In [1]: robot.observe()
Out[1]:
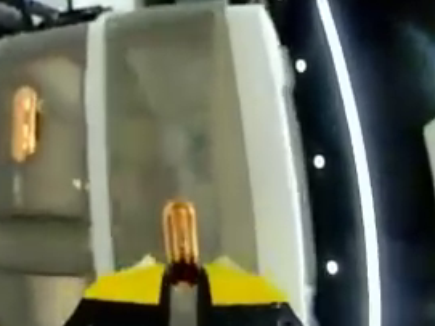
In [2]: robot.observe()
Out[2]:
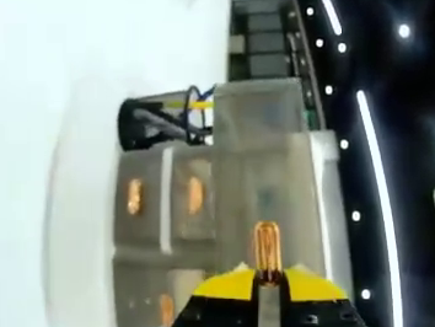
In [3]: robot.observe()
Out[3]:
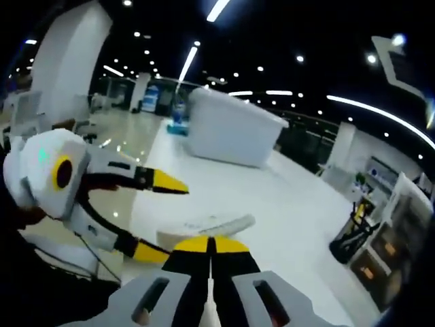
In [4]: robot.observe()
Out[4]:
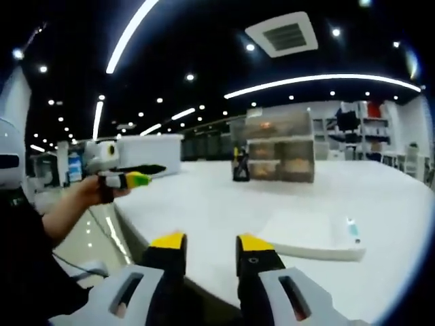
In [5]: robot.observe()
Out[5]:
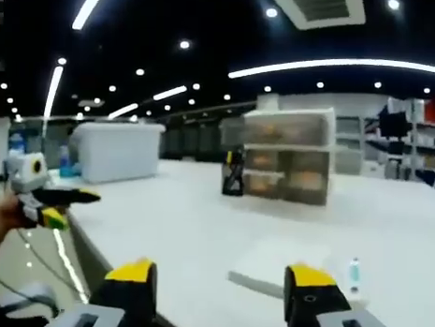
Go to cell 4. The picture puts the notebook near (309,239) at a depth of 13 cm.
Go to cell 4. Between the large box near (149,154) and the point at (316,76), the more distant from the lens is the point at (316,76).
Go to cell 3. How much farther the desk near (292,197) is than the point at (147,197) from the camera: 19 cm.
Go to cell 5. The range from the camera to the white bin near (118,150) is 76 cm.
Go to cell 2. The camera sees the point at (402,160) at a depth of 275 cm.
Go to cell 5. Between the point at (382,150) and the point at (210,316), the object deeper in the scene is the point at (382,150).
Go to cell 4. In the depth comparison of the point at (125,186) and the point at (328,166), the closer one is the point at (125,186).
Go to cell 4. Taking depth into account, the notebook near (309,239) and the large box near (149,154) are 79 cm apart.
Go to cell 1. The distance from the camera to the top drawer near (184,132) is 15 cm.
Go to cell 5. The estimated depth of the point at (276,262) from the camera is 20 cm.
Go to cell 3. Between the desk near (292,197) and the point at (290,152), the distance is 530 cm.
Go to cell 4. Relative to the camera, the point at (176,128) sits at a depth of 599 cm.
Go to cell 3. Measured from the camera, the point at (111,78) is 409 cm away.
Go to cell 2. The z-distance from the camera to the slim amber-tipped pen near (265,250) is 12 cm.
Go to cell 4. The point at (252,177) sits 50 cm from the camera.
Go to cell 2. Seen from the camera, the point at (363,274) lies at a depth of 404 cm.
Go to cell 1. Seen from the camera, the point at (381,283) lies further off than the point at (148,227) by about 310 cm.
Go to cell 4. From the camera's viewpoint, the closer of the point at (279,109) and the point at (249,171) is the point at (249,171).
